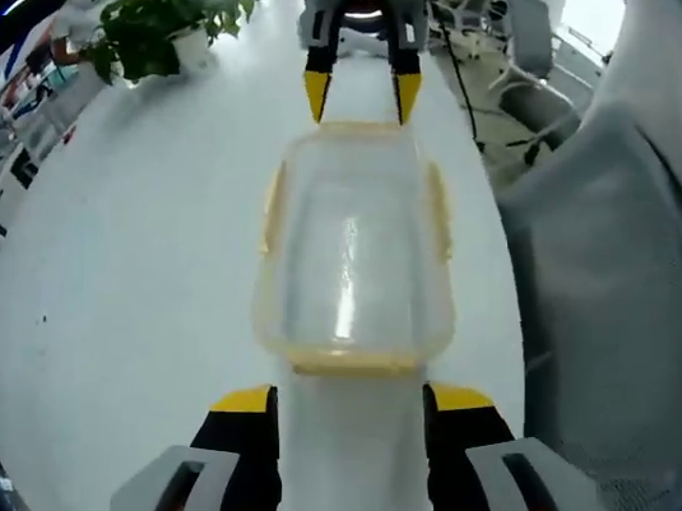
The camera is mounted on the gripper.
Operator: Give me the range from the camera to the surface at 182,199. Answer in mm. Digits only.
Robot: 269
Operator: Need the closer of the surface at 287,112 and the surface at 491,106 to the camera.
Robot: surface at 287,112
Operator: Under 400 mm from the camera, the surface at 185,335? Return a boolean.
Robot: True
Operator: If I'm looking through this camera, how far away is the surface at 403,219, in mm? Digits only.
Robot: 246
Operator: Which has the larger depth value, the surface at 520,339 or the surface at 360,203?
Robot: surface at 360,203
